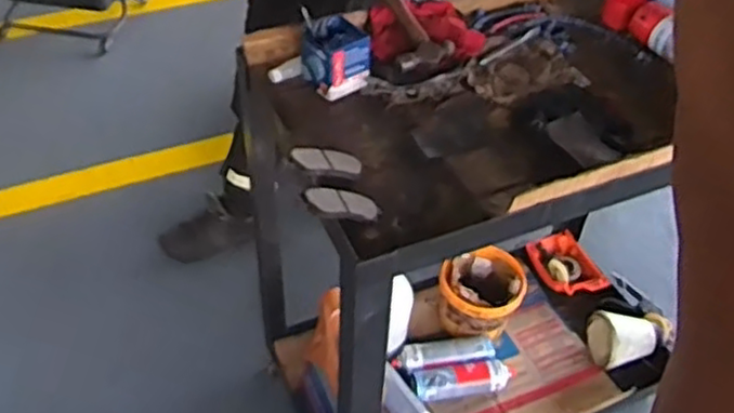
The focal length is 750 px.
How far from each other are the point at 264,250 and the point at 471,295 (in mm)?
445

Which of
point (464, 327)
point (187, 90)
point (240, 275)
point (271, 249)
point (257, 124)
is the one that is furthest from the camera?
point (187, 90)

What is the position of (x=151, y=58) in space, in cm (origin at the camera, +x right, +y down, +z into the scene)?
(-68.0, -46.5, 237.6)

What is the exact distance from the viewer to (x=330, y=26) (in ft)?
3.474

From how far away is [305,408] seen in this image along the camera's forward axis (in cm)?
147.2

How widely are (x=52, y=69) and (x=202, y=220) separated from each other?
96.8cm

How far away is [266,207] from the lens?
4.370 feet

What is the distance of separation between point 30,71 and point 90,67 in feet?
0.613

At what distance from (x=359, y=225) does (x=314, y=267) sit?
63.4 centimetres

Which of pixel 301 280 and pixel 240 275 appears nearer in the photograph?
pixel 301 280

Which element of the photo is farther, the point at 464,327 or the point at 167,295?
the point at 167,295

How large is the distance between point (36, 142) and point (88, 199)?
1.938ft

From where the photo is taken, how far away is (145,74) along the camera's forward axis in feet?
7.841

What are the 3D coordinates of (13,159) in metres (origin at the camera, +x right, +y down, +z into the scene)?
(-1.133, -0.151, 2.419)

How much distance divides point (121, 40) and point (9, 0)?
34.8 cm

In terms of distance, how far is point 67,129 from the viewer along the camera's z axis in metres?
2.419

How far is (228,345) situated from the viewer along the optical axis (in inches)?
65.56

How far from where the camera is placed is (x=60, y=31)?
7.744 feet

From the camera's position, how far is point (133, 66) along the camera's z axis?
238.2 centimetres

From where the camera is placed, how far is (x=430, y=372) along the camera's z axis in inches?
58.34

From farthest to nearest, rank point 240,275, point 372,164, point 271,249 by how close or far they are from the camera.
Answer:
1. point 240,275
2. point 271,249
3. point 372,164

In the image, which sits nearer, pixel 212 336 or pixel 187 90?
pixel 212 336

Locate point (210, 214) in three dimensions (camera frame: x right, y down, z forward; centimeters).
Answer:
(-36.9, 1.9, 178.2)
